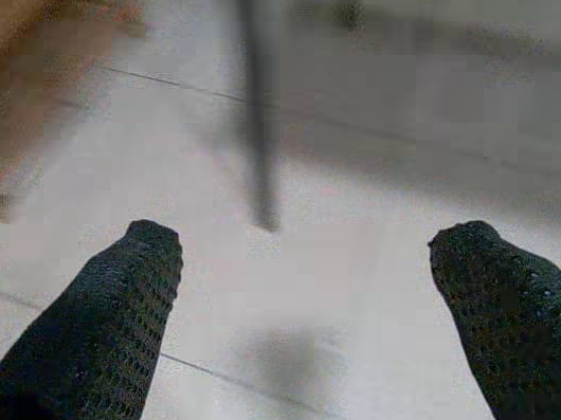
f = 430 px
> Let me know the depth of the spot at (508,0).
It's about 92.4 cm away.
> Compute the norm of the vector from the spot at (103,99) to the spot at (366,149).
It comes to 54.5 cm.
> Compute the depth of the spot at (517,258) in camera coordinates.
Around 7.6 cm.
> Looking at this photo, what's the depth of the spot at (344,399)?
Maybe 60.5 cm.
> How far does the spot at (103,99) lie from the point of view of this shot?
Maybe 87.8 cm.
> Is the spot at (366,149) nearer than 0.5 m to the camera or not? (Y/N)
N
